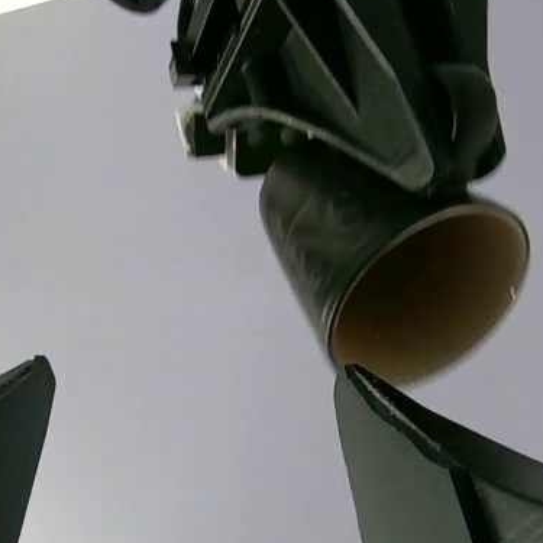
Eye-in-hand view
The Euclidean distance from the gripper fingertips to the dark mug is 88 millimetres.
